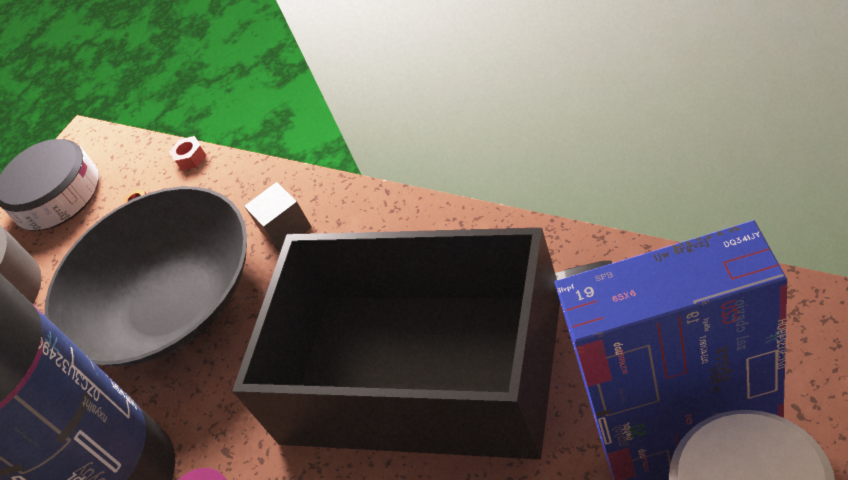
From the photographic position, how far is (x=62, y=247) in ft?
2.598

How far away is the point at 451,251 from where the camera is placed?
0.594 metres

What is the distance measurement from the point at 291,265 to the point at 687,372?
0.291m

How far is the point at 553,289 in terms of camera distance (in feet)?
1.948

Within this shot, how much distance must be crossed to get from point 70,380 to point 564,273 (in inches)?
12.40

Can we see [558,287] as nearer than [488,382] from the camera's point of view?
Yes

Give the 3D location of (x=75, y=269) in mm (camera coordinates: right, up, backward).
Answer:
(-272, -23, -720)

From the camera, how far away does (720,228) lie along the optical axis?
3.572ft

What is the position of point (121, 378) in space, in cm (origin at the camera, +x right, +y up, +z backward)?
(-22.2, -10.2, -68.0)

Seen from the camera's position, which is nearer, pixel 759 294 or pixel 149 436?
pixel 759 294

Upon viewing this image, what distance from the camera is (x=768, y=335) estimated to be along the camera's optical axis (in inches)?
15.97

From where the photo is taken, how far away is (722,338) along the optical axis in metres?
0.401

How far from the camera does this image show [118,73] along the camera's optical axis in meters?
2.567

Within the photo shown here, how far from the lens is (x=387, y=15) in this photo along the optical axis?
106.7 cm

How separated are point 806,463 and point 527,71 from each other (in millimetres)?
708

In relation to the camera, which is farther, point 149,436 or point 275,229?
point 275,229

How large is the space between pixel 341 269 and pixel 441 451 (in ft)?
0.479

